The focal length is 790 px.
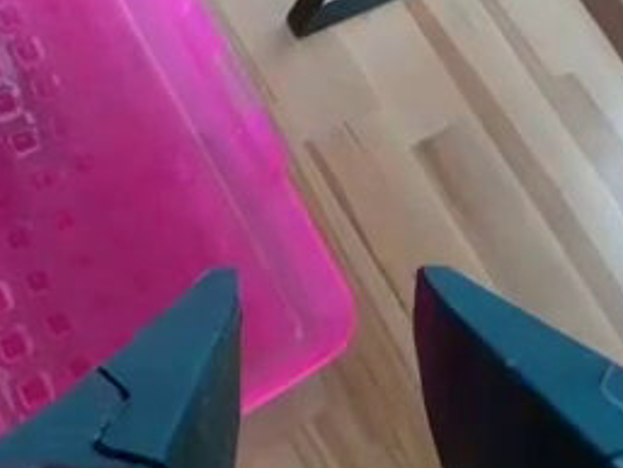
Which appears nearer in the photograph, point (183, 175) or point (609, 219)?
point (183, 175)

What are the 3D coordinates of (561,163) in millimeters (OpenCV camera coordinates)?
(121, -35, 390)

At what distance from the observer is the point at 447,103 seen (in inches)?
14.76

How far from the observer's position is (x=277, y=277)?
31.2 centimetres

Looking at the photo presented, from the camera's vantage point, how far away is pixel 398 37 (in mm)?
376

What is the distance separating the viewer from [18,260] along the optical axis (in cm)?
27.7

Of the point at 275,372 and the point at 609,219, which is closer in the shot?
the point at 275,372

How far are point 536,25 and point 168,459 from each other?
39.6 cm

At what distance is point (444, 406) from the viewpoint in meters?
0.095

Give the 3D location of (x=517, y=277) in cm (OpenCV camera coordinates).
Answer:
(9.1, 1.9, 36.1)

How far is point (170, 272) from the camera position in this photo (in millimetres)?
298

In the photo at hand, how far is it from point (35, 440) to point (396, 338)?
0.895 feet

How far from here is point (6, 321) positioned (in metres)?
0.270

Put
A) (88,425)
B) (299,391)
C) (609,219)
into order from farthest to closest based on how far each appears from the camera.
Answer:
(609,219) → (299,391) → (88,425)

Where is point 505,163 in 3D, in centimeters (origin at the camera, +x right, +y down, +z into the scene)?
(9.1, -3.4, 37.7)

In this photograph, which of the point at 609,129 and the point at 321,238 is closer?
the point at 321,238

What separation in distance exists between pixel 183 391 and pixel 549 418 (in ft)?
0.104

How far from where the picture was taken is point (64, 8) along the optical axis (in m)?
0.311

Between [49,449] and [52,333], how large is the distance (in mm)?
227

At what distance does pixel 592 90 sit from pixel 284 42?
0.170 meters

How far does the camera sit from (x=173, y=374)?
0.243 feet

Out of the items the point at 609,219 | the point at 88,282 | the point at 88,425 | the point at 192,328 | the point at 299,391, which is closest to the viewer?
the point at 88,425

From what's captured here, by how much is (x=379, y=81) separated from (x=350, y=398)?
0.474 ft
